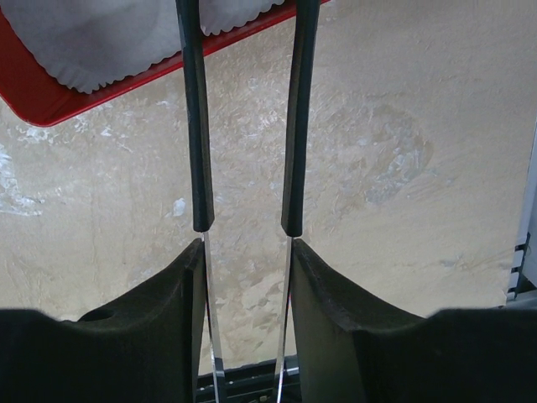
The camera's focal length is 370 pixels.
### Can you confirm the jaws are lined up with the red tray at (7, 59) to within 0.05 meters? True or false?
False

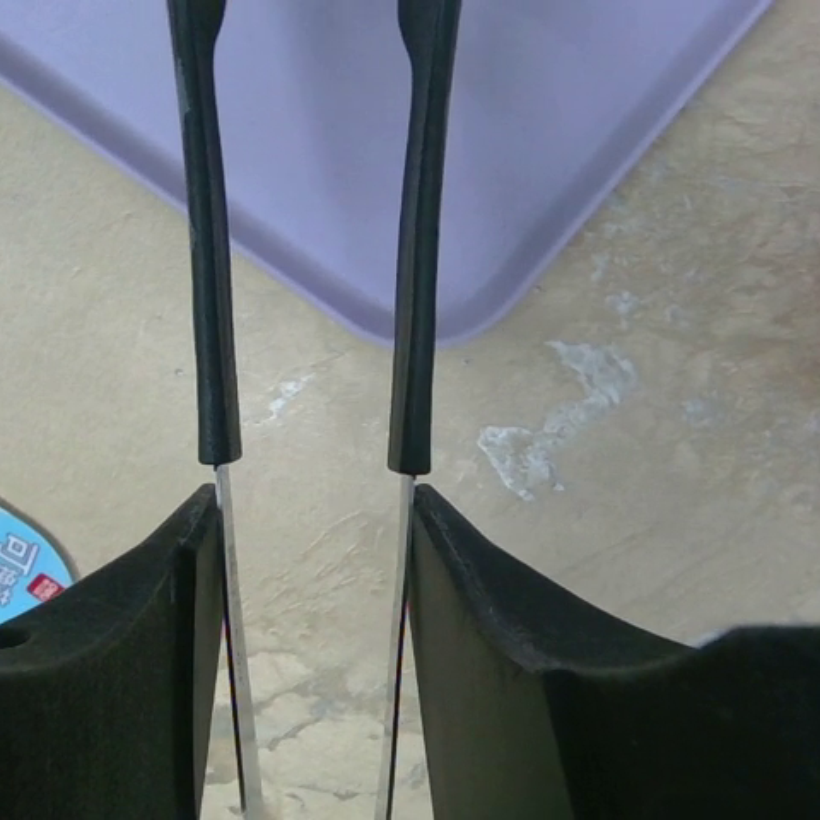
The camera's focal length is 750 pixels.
### Can you confirm the jaws are lined up with the tray at (322, 139) to within 0.03 meters? True or false?
True

